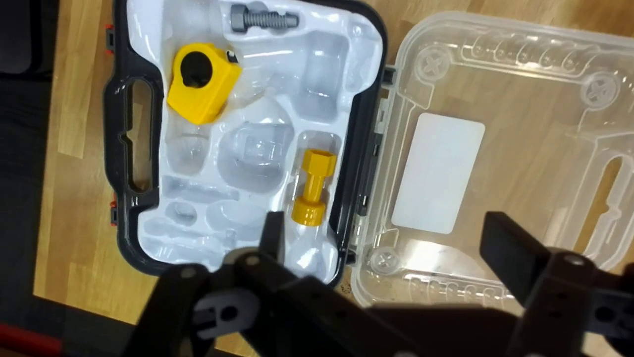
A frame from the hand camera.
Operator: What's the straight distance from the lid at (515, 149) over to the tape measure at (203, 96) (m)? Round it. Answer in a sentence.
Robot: distance from the lid at (515, 149) to the tape measure at (203, 96) is roughly 0.29 metres
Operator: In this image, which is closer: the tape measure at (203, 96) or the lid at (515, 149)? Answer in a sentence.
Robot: Of the tape measure at (203, 96) and the lid at (515, 149), nearest the camera position is the tape measure.
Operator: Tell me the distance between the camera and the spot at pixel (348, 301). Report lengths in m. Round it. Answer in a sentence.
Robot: The spot at pixel (348, 301) sits 0.09 metres from the camera.
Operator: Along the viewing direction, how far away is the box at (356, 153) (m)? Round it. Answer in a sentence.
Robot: The box at (356, 153) appears at a camera distance of 0.30 metres.
